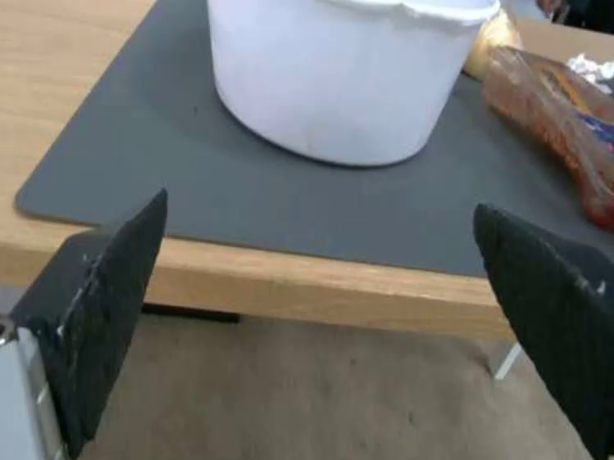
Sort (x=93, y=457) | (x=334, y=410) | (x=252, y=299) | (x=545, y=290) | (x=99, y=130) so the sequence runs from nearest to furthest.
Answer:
(x=545, y=290) < (x=252, y=299) < (x=99, y=130) < (x=93, y=457) < (x=334, y=410)

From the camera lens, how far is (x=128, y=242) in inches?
3.94

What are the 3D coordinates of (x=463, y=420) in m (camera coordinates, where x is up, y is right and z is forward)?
(-0.391, 0.427, 1.118)

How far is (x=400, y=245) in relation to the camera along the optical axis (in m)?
0.246

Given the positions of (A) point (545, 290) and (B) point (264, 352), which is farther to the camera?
(B) point (264, 352)

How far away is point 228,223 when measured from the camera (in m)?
0.229

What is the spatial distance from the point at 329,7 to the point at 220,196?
0.344ft

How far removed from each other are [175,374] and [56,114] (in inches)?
33.57

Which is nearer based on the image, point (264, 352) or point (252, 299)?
point (252, 299)

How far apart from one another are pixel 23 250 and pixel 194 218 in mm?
86

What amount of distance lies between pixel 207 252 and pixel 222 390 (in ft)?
2.919

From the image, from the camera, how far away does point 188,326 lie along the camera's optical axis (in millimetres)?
1137

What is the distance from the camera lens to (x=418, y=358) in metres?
1.227

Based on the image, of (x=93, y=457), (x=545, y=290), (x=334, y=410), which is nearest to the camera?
(x=545, y=290)

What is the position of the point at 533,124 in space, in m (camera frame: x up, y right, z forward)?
(0.072, 0.206, 0.371)

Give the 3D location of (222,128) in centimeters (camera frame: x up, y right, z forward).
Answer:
(5.7, -6.3, 29.4)

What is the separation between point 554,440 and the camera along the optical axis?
1140 mm

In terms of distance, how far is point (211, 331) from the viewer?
45.01 inches

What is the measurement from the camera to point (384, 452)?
1.010 meters

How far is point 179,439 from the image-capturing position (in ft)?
3.045

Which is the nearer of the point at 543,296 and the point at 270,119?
the point at 543,296

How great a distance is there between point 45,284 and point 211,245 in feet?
0.439
